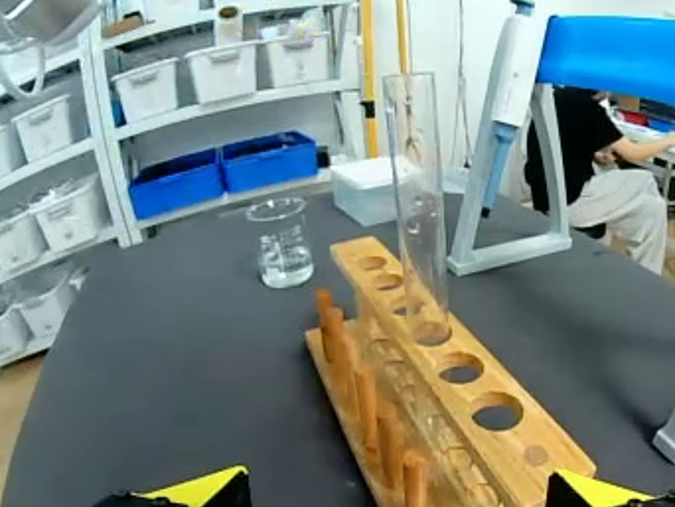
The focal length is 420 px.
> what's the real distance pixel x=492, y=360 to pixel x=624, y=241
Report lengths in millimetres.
1731 millimetres
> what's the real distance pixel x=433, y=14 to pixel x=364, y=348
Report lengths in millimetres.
2555 millimetres
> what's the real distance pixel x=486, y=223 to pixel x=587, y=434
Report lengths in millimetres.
370 millimetres
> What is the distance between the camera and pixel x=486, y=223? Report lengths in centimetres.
54.4 centimetres
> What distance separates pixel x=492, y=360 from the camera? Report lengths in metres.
0.175 metres
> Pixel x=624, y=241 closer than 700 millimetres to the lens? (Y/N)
N
